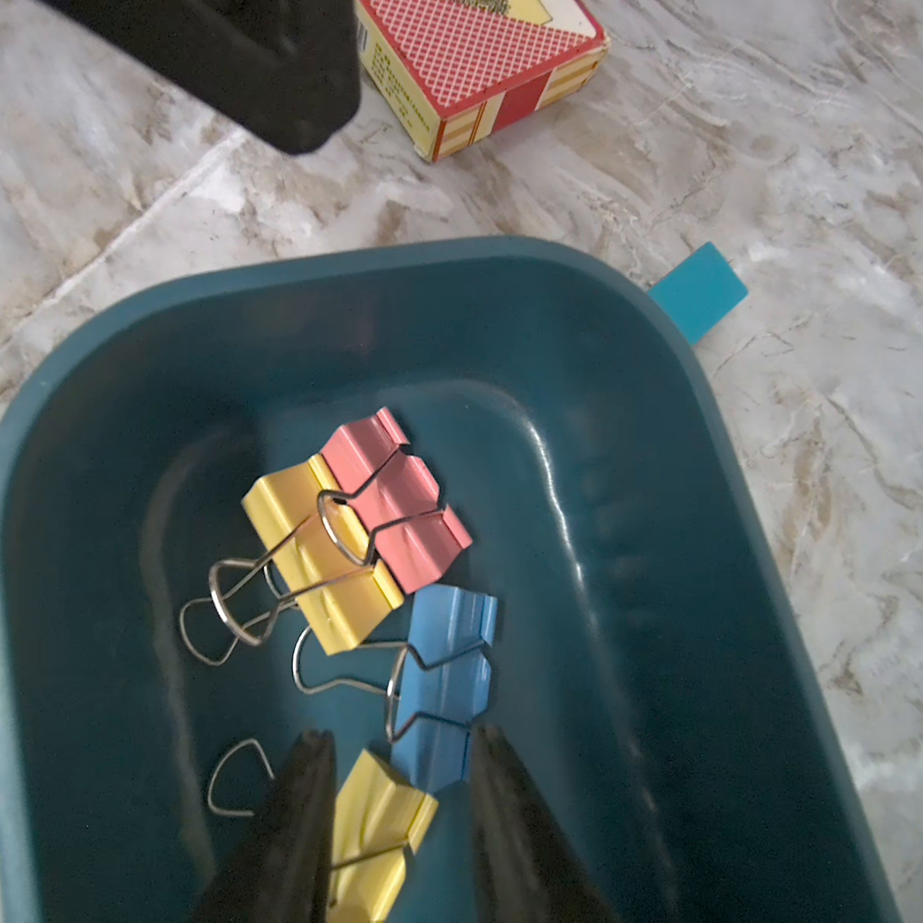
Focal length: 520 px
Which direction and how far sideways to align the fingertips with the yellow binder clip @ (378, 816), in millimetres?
Probably 8mm to the left.

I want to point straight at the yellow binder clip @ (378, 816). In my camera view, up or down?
Down, in the image.

